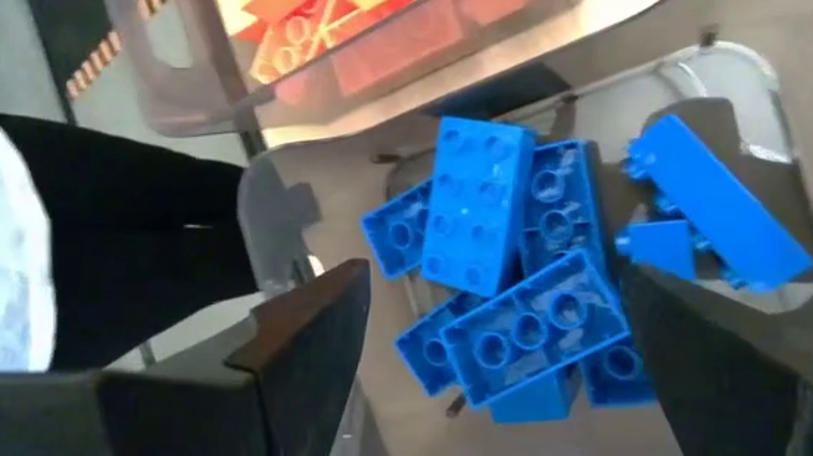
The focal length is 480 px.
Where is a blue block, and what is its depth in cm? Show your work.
Pixel: (486, 149)
Endpoints: (462, 289), (489, 122)
Size in pixels = √((489 - 462)² + (289 - 122)²) = 169 px
Physical size ≈ 6.3 cm
Distance = focal length · physical size / size in pixels = 480 · 6.3 / 169 = 17.9 cm
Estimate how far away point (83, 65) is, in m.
1.649
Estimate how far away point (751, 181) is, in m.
0.181
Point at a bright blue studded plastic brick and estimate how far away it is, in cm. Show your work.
Pixel: (765, 256)
Endpoints: (642, 135), (788, 280)
Size in pixels = √((788 - 642)² + (280 - 135)²) = 206 px
Physical size ≈ 6.5 cm
Distance = focal length · physical size / size in pixels = 480 · 6.5 / 206 = 15.1 cm
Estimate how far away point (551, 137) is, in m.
0.211
